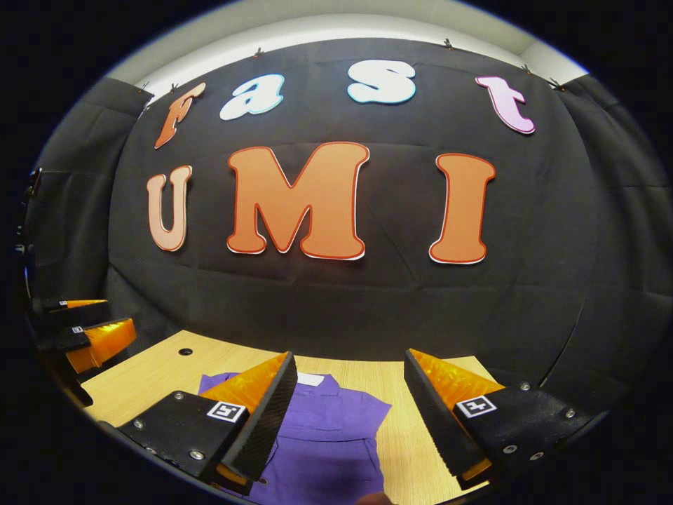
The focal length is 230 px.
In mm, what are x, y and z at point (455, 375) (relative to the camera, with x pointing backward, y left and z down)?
(-91, -63, 74)

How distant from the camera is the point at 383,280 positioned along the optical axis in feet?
1.782

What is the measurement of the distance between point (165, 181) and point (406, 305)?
2.884ft

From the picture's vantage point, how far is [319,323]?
1.972 feet

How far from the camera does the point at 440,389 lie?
0.268 feet

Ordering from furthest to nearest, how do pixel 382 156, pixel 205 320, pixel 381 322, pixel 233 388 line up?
pixel 205 320
pixel 381 322
pixel 382 156
pixel 233 388

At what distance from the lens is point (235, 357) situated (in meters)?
0.611

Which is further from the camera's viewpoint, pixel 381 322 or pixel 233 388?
pixel 381 322

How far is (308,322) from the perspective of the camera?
1.979ft

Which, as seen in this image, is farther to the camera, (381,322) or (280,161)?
(381,322)

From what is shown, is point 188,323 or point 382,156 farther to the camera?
point 188,323

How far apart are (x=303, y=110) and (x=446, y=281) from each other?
0.633m

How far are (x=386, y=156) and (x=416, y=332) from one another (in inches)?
21.05

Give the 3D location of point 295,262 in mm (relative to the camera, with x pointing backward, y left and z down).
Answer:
(-557, 103, 29)

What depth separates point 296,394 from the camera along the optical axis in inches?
17.63

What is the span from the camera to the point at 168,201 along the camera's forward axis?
573 millimetres

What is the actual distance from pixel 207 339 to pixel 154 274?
1.149ft

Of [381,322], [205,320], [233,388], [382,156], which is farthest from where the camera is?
[205,320]

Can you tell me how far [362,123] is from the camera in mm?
465

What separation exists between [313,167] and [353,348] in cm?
57.1

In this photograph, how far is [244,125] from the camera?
50.4cm

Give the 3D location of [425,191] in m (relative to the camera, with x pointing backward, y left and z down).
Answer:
(-0.481, -0.206, -0.162)

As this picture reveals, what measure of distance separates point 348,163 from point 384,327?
49.1 cm
